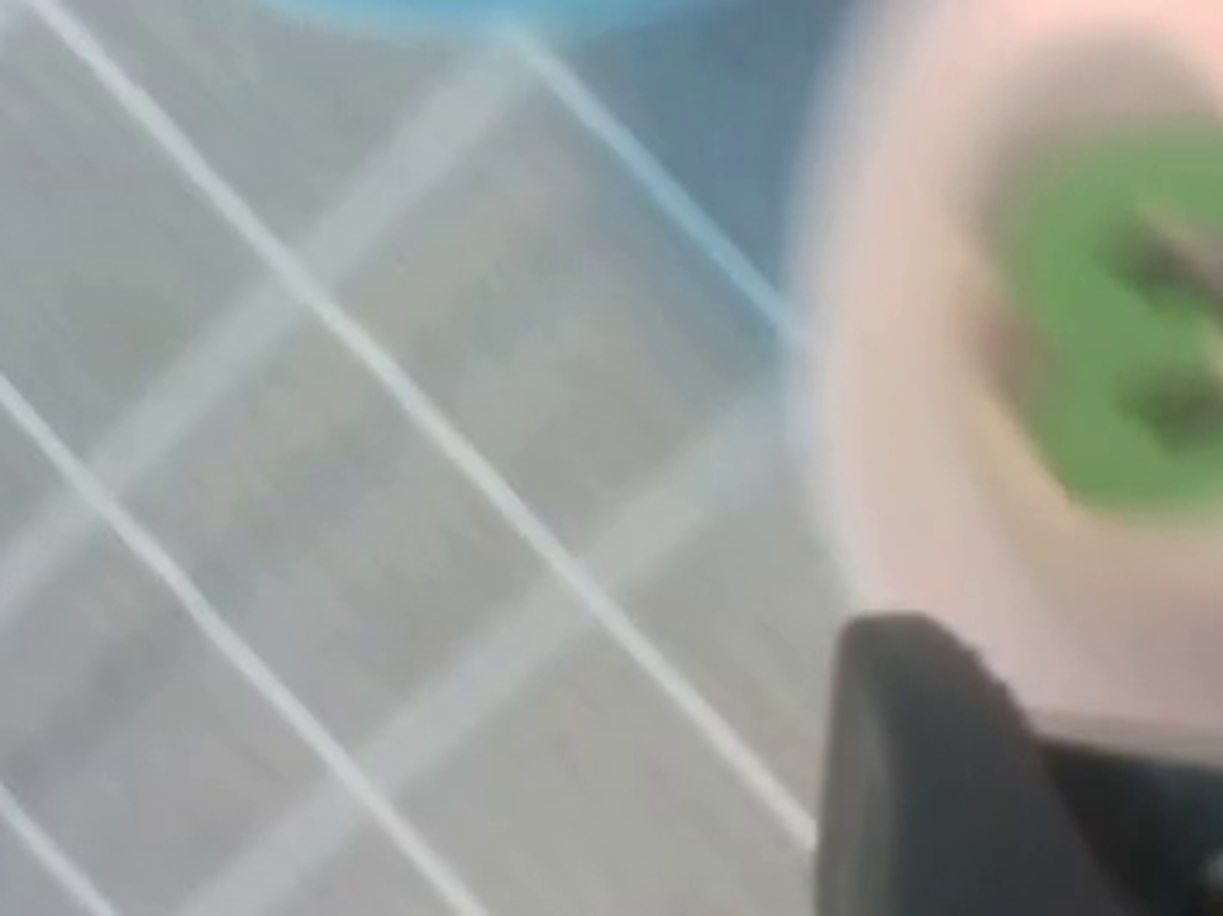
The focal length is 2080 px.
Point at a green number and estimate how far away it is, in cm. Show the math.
Location: (1114, 235)
Endpoints: (1148, 125), (1148, 511)
Size in pixels = 511 − 125 = 386 px
True size ≈ 3.9 cm
Distance from the camera = focal length × true size ÷ size in pixels = 2080 × 3.9 ÷ 386 = 21.0 cm
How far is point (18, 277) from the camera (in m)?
0.253
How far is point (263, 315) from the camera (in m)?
0.245
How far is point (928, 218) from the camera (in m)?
0.206
